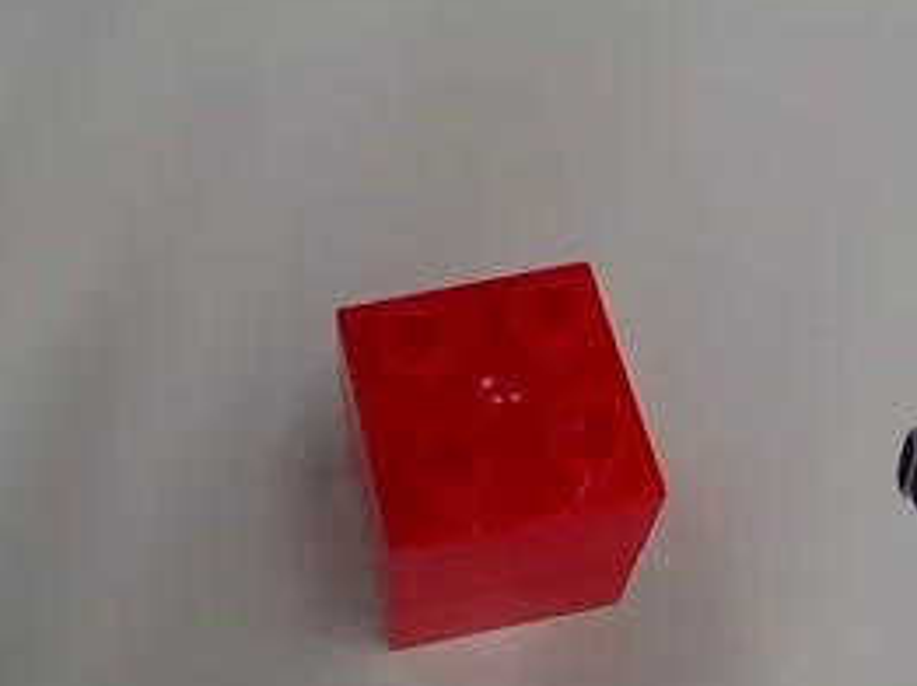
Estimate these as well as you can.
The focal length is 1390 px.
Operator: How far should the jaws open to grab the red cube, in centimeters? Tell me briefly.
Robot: Looks like 3.0 cm.
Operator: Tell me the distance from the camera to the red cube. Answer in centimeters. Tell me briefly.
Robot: Maybe 14.8 cm.
